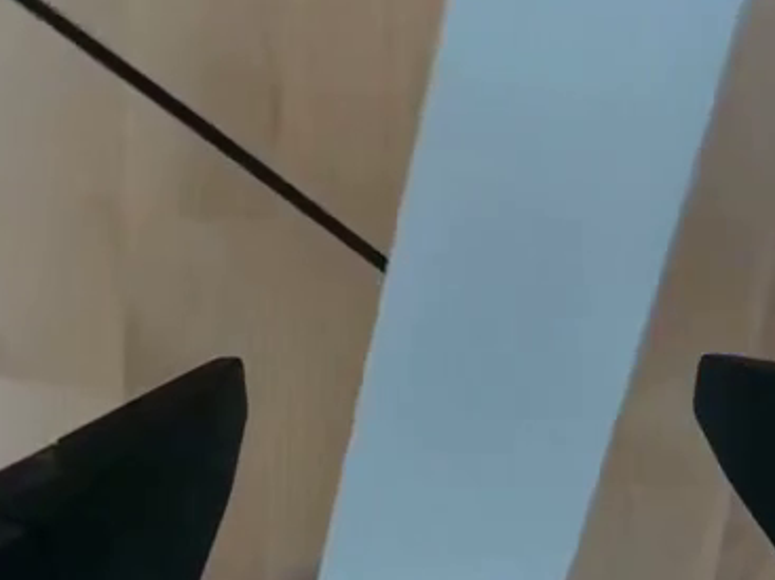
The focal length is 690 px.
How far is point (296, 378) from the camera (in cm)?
18.8
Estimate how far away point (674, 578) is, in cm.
18.8
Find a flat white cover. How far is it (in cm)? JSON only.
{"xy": [552, 260], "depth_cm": 11.1}
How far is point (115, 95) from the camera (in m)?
0.18
